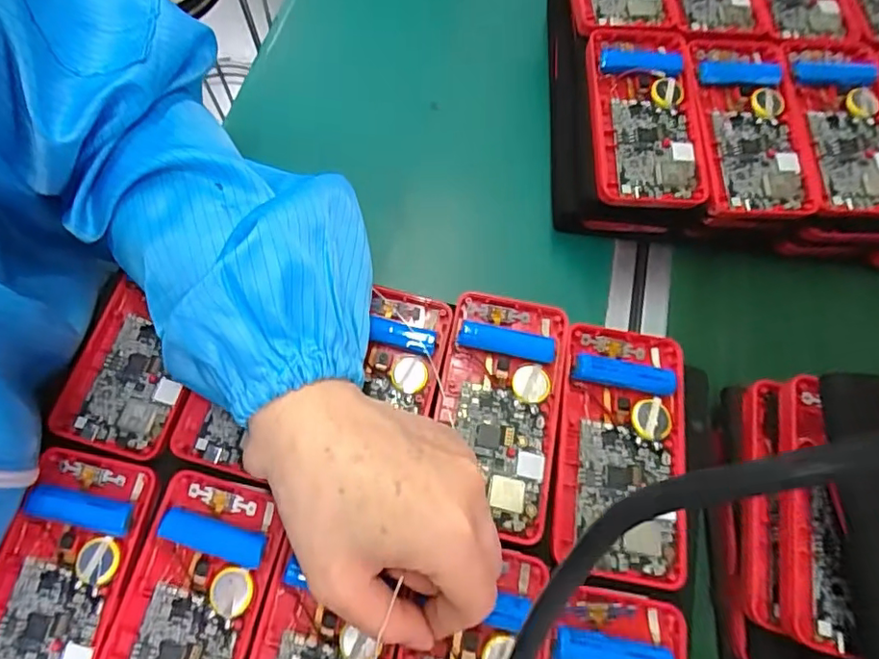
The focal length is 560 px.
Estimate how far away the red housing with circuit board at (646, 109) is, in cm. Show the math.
Opposite edges: (638, 33), (654, 208)
True span ≈ 10.8 cm
Span in the image = √((654 − 638)² + (208 − 33)²) = 176 px
Depth = focal length × true span ÷ span in the image = 560 × 10.8 ÷ 176 = 34.4 cm
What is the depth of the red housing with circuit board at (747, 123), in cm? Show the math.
Opposite edges: (746, 40), (765, 227)
True span ≈ 11.6 cm
Span in the image = √((765 − 746)² + (227 − 40)²) = 188 px
Depth = focal length × true span ÷ span in the image = 560 × 11.6 ÷ 188 = 34.6 cm
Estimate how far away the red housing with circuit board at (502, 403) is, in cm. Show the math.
Opposite edges: (532, 302), (502, 541)
True span ≈ 12.6 cm
Span in the image = √((532 − 502)² + (541 − 302)²) = 241 px
Depth = focal length × true span ÷ span in the image = 560 × 12.6 ÷ 241 = 29.3 cm
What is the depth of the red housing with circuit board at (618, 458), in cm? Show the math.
Opposite edges: (618, 330), (618, 583)
True span ≈ 12.7 cm
Span in the image = 583 − 330 = 253 px
Depth = focal length × true span ÷ span in the image = 560 × 12.7 ÷ 253 = 28.1 cm
